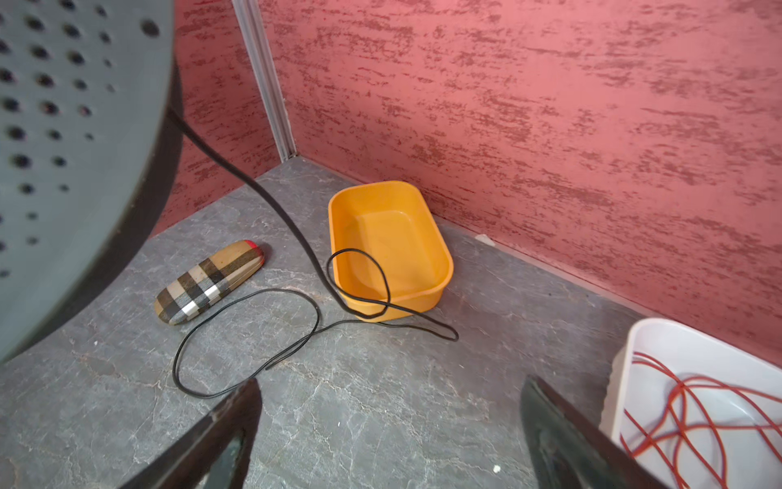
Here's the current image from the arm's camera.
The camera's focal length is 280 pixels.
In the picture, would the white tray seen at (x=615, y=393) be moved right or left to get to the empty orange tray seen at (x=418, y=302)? left
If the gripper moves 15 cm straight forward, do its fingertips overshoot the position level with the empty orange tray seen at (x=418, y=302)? no
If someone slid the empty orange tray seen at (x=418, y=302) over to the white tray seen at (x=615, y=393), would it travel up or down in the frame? down
